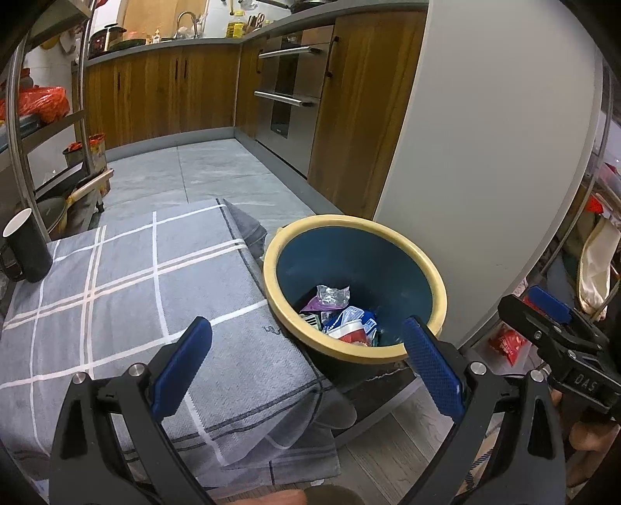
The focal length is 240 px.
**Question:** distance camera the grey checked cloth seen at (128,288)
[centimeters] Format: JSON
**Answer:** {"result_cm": 26.5}

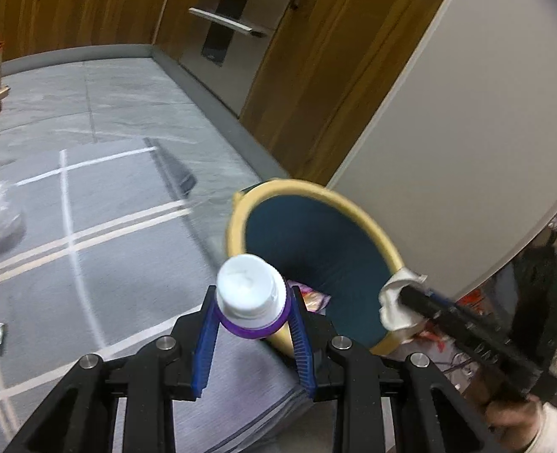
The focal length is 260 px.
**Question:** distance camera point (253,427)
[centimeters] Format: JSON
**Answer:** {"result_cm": 17.1}

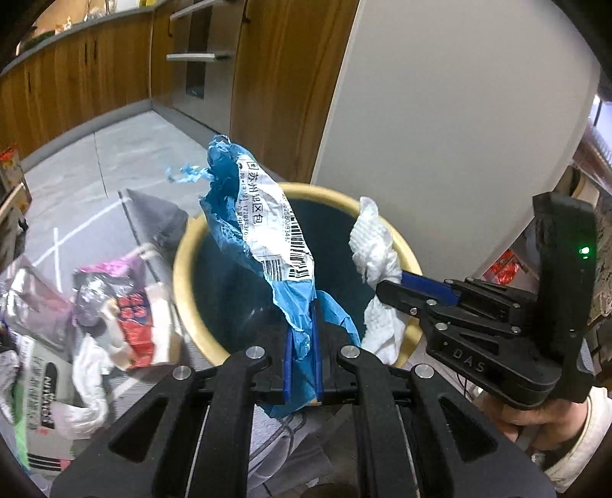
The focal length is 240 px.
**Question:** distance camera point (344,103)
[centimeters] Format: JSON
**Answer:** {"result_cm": 27.6}

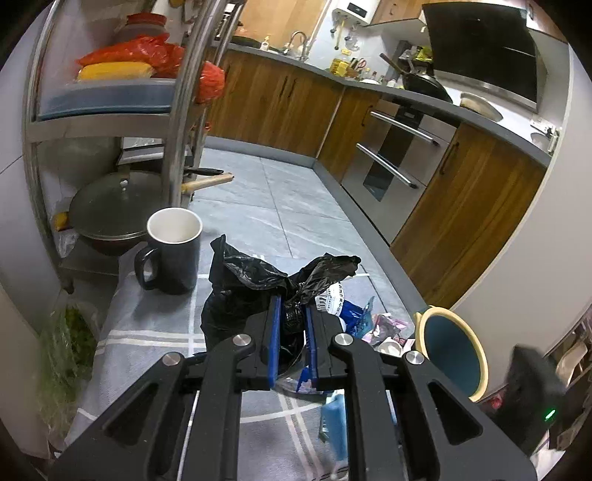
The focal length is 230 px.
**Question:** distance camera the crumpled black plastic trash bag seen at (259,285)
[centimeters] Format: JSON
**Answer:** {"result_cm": 11.6}

